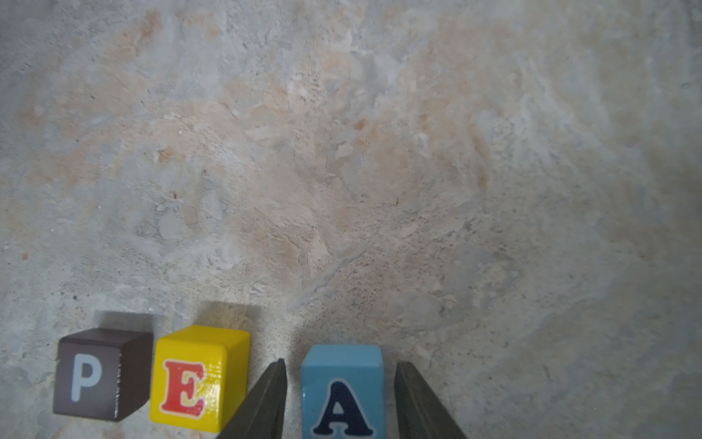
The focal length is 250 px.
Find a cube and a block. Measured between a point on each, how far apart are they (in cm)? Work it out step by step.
Cube: at (103, 368), depth: about 10.1 cm
Block: at (342, 369), depth: about 8.6 cm
Difference across the image: about 9.9 cm
Depth difference = 10.1 - 8.6 = 1.5 cm
Distance = sqrt(difference across the image^2 + depth difference^2) = sqrt(9.9^2 + 1.5^2) = 10.0 cm
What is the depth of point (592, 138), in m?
0.098
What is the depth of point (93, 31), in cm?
12.9
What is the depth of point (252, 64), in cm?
11.7
